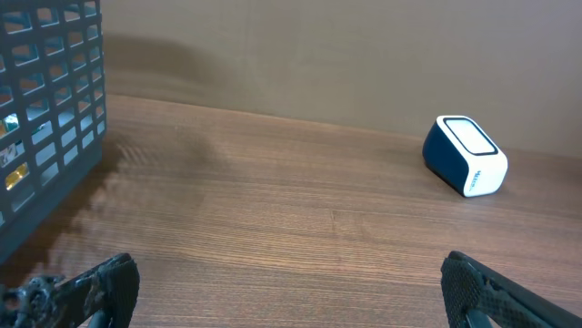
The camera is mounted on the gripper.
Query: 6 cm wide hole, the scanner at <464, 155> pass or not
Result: No
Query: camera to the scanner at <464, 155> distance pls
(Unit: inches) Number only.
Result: 17.6
